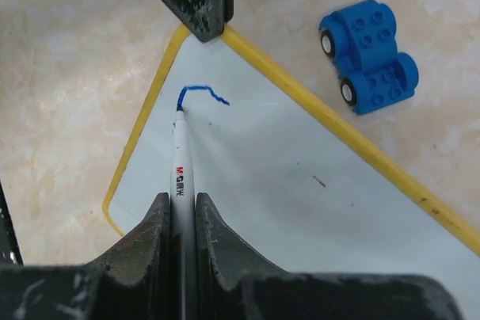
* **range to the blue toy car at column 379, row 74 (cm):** 30
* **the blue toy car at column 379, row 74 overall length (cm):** 9
